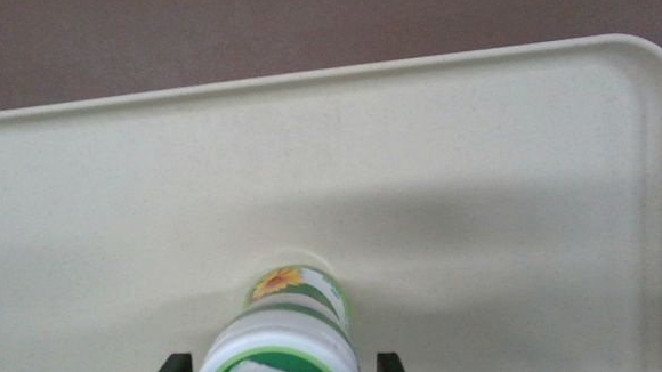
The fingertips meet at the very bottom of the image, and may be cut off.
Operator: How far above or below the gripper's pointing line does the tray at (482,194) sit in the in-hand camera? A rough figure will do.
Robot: Up 2 inches.
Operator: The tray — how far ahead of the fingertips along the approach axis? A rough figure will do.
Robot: 2 inches.
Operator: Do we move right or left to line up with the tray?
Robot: Right.
